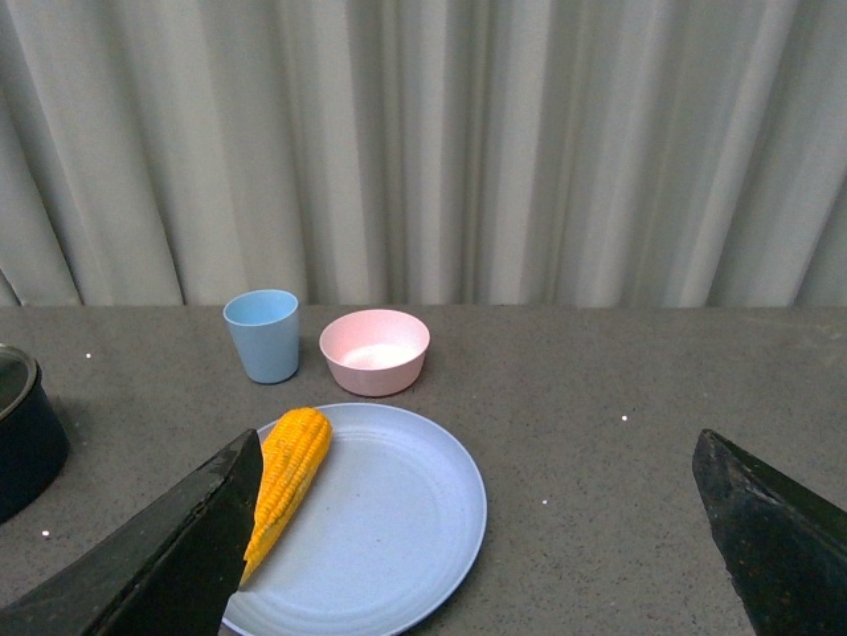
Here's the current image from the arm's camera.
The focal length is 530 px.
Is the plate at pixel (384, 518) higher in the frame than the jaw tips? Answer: No.
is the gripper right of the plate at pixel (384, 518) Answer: yes
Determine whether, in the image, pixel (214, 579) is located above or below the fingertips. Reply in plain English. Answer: In the image, pixel (214, 579) is below the fingertips.
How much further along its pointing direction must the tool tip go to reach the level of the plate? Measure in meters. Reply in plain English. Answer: Roughly 0.206 m.
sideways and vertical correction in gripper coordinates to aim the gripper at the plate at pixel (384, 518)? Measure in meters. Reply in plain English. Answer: It's 0.040 m to the left and 0.270 m down in the gripper's frame.
